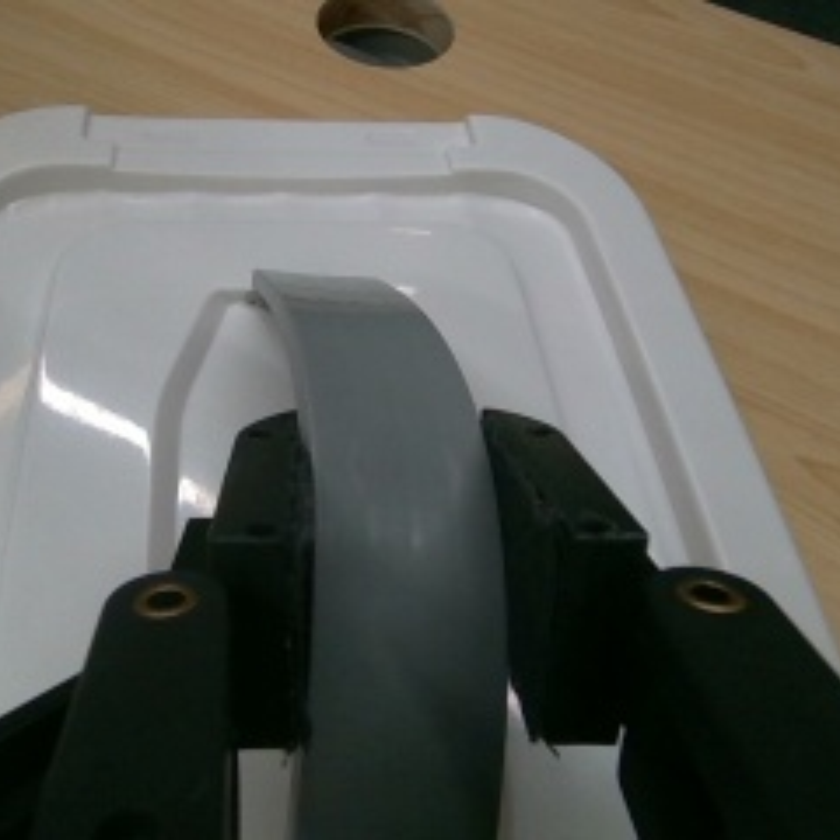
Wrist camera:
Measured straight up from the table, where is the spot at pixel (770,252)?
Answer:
approx. 0 centimeters
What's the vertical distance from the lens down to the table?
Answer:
approx. 16 centimeters
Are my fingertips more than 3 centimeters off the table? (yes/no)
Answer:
yes
